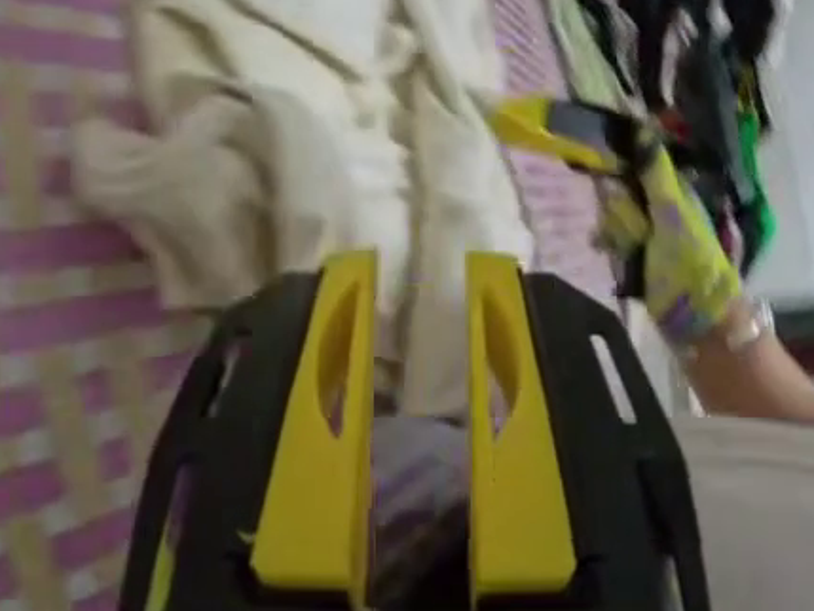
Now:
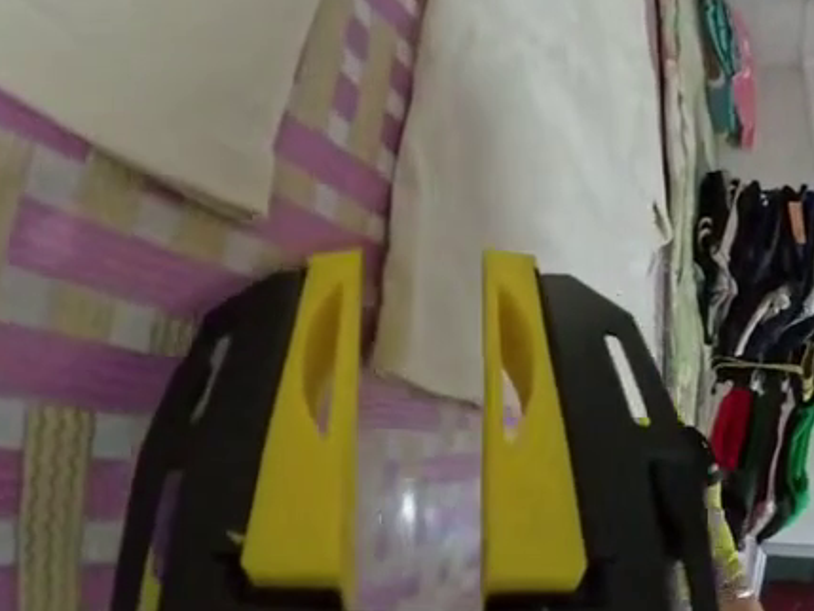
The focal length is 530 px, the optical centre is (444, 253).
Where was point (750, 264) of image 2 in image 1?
out of view
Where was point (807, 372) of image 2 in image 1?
[747, 101]
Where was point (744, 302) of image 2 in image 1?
[650, 40]
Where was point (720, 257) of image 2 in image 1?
out of view
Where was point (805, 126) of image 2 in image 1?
out of view
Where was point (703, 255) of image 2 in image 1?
out of view
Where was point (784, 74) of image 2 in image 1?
out of view
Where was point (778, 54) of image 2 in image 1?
out of view
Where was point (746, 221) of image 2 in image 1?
out of view
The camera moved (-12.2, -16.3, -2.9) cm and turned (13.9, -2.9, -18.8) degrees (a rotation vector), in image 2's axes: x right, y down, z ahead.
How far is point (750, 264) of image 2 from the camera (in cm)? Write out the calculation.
In image 1: out of view, so can't triangulate
Estimated depth ≈ 116.5 cm
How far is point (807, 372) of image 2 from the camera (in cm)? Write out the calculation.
In image 1: (747, 101)
Lens distortion: too large to triangulate
Estimated depth ≈ 136.0 cm
